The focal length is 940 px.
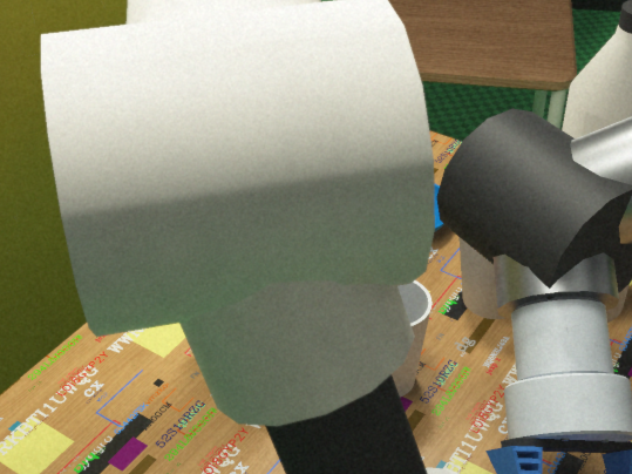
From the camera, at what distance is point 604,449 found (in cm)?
61.5

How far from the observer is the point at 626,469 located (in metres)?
0.618

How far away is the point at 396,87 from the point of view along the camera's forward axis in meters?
0.240

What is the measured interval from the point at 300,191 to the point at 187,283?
0.039m

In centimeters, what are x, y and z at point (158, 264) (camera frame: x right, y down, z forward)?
(-4.0, 0.7, 23.8)

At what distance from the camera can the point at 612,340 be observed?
88.7 centimetres

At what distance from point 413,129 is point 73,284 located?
1013 mm

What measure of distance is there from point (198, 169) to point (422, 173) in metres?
0.058

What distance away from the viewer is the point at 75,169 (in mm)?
227

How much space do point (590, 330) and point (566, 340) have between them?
0.018 meters

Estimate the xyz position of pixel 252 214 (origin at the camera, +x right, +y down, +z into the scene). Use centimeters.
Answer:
(-1.6, -0.6, 23.7)

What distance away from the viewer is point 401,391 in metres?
0.834

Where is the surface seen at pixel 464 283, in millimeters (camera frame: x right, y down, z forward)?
(144, 45, 906)

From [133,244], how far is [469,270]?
2.222 feet

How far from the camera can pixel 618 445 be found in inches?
24.45

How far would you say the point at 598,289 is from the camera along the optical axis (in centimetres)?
61.2

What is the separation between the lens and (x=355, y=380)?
26.8 centimetres

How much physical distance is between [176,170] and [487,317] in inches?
28.20
